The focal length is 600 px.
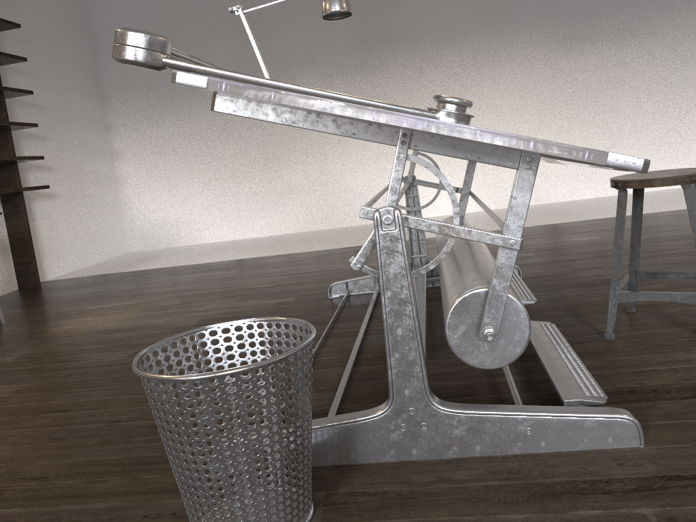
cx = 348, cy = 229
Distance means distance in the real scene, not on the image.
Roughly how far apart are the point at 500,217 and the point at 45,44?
460 cm

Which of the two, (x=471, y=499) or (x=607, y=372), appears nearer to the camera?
(x=471, y=499)

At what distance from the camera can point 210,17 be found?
636cm

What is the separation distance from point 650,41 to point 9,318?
234 inches

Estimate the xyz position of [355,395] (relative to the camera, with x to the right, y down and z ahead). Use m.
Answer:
(0.02, 0.49, 1.79)

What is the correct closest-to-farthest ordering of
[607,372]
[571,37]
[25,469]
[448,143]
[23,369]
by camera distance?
1. [448,143]
2. [25,469]
3. [607,372]
4. [23,369]
5. [571,37]

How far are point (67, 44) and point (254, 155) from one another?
2162 mm

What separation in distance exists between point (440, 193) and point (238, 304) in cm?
348

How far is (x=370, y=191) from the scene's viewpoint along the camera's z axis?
637 cm

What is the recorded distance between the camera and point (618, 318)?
219 cm

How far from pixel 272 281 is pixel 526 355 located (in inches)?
84.1

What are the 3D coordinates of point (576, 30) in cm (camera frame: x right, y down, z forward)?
(224, -195, 590)

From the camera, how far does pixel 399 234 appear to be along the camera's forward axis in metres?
1.31

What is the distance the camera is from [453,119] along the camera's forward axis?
136cm

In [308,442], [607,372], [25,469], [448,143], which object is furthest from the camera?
[607,372]

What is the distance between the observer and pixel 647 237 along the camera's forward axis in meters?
3.62

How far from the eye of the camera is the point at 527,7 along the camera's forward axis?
5.94m

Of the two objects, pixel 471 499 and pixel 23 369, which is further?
pixel 23 369

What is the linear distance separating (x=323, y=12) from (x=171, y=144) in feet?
15.6

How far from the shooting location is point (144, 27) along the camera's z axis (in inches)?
254

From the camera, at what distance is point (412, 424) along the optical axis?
4.46ft

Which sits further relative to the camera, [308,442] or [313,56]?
[313,56]

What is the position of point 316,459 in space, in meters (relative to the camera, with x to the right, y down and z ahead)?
(-0.07, 0.54, 1.40)
